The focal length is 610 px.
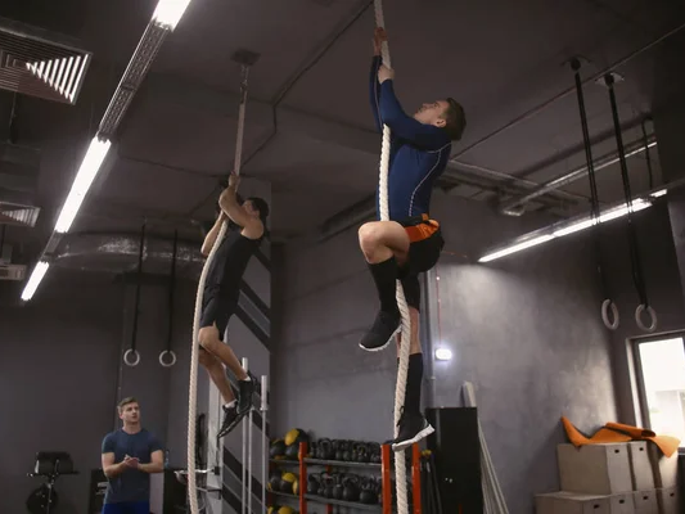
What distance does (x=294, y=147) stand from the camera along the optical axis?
5.71m

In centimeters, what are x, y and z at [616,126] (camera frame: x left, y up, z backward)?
(-226, 108, -498)

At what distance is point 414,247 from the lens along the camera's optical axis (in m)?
2.32

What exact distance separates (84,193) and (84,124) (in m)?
0.76

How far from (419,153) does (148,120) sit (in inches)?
132

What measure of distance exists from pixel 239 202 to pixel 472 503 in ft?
13.0

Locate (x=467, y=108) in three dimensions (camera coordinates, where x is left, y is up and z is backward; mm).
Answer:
(-1128, 1343, -5488)

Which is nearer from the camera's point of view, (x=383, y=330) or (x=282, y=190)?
(x=383, y=330)

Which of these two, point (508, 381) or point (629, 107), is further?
point (508, 381)

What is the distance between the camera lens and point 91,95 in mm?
5270

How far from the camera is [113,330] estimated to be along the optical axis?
35.6ft

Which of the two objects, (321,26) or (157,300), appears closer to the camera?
(321,26)

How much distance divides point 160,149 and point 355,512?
438 cm

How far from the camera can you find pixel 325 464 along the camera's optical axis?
7000 millimetres

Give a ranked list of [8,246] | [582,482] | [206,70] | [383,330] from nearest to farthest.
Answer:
1. [383,330]
2. [206,70]
3. [582,482]
4. [8,246]

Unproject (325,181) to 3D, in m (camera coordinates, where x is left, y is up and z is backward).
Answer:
(0.18, 0.82, -6.68)

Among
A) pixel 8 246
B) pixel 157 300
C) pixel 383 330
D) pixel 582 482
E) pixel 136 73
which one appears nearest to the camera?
pixel 383 330

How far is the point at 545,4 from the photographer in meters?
4.12

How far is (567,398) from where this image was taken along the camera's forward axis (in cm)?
739

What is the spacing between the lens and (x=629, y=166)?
6745mm

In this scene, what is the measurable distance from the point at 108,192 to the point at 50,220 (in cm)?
160

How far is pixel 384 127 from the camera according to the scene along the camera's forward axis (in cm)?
240

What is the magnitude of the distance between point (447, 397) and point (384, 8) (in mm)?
3965
